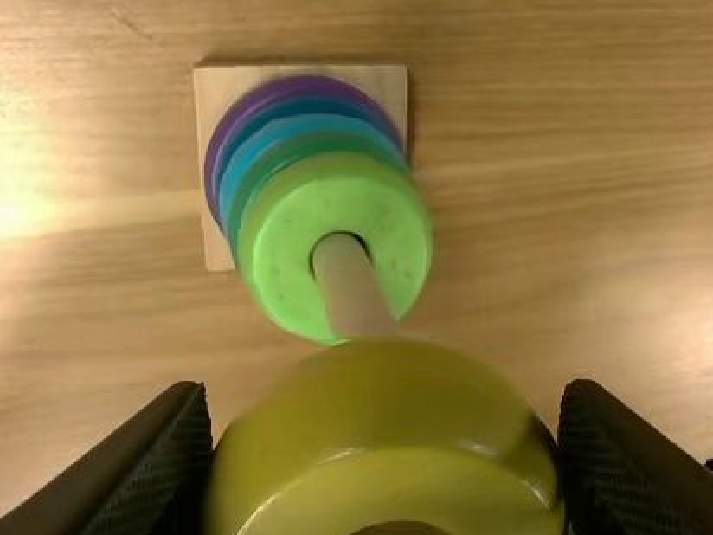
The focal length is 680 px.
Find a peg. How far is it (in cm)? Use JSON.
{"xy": [353, 284], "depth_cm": 16.2}
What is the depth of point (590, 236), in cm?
33.5
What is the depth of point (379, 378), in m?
0.083
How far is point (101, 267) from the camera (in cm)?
29.1
